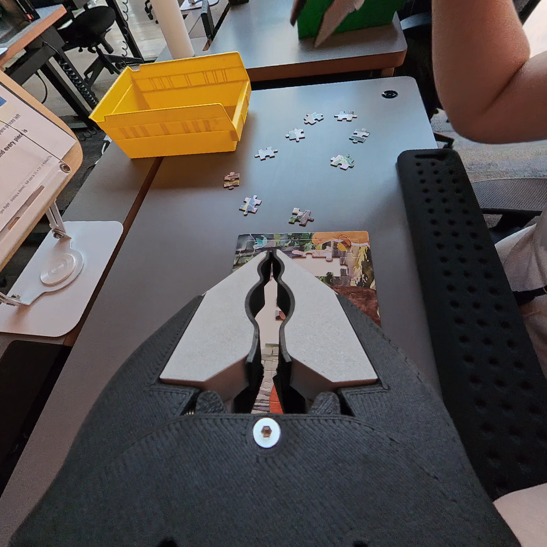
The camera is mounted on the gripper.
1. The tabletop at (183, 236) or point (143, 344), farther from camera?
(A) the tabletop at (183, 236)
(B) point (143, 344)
A
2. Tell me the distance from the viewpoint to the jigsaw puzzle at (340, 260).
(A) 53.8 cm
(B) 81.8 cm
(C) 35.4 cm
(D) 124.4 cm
C
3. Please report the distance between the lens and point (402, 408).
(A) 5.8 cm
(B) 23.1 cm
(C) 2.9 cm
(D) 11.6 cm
A
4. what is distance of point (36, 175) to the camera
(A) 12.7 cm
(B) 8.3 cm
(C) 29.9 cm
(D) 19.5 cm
C
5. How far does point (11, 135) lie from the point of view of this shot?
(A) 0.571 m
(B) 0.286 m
B
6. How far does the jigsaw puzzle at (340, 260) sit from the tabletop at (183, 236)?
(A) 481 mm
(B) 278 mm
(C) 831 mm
B
